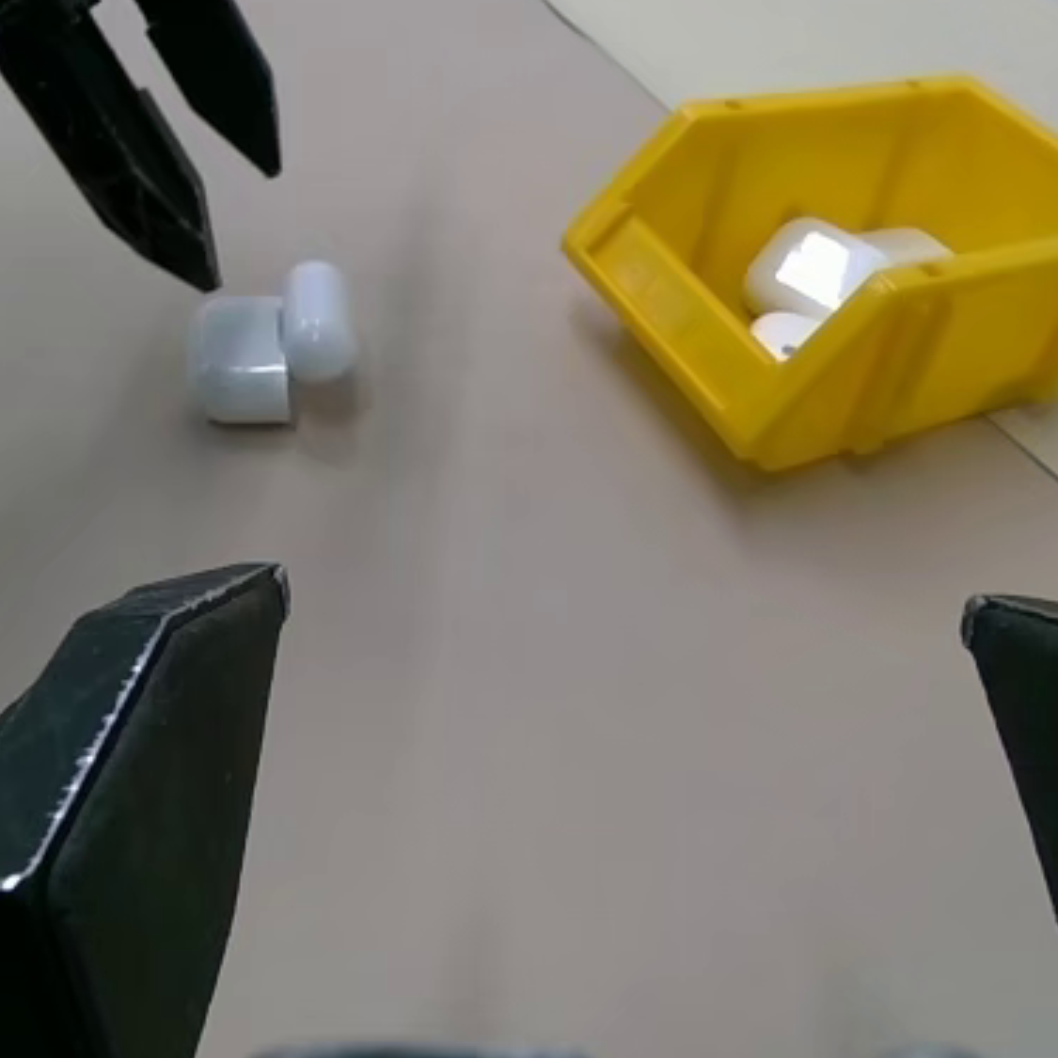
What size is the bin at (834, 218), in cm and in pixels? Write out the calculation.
Actual size: about 14.8 cm
Edge pixels: (708, 101), (1031, 400)
Size in pixels = sqrt((1031 - 708)^2 + (400 - 101)^2) = 440 px
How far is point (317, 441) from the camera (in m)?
0.326
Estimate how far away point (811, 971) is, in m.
0.229
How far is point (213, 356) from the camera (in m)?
0.321
